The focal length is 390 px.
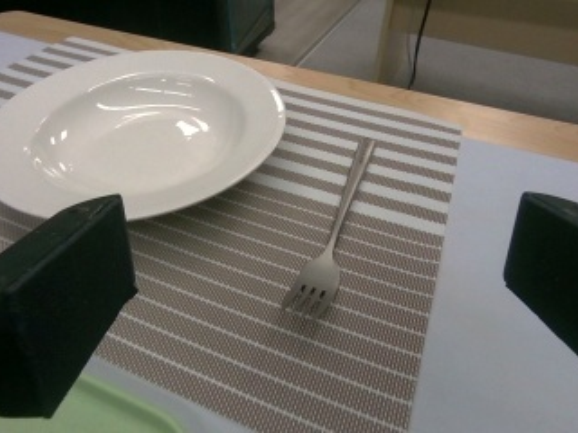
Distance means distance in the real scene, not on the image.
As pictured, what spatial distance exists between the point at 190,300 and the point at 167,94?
0.20 metres

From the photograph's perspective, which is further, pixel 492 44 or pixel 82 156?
pixel 492 44

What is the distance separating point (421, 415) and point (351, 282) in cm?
7.8

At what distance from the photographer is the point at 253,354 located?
0.20m

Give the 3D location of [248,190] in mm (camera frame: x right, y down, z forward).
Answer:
(-29, -19, 286)

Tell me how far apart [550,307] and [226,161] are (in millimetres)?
214

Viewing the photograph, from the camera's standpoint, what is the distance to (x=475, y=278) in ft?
0.78

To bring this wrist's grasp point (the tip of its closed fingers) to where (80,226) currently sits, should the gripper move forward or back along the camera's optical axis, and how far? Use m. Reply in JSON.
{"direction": "back", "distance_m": 0.039}

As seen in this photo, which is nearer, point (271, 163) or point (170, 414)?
point (170, 414)

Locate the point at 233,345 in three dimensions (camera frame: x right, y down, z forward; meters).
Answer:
(-0.029, 0.067, 0.205)

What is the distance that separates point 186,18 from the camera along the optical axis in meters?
1.43

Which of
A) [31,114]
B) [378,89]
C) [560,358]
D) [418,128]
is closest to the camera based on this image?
[560,358]

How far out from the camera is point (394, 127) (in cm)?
34.6

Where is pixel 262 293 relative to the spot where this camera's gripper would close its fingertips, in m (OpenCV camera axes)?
(-0.024, 0.038, 0.114)

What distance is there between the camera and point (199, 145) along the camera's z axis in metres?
0.31

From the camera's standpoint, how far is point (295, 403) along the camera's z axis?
7.31 inches

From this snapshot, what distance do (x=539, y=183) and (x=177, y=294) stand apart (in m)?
0.27

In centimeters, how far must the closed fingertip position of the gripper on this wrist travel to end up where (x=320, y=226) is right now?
15.2

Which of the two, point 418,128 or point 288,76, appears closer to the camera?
point 418,128

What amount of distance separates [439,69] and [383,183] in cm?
198.1

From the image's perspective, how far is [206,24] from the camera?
1.49 metres

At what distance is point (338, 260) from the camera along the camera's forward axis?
0.24 m

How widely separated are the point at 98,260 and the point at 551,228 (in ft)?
0.30

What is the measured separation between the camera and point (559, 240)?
0.08m

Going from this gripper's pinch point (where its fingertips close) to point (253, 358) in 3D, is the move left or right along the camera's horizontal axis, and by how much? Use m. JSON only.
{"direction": "left", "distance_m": 0.027}

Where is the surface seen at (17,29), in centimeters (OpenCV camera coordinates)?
(-35.8, -24.6, 51.3)

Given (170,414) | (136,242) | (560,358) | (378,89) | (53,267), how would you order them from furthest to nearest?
(378,89)
(136,242)
(560,358)
(170,414)
(53,267)
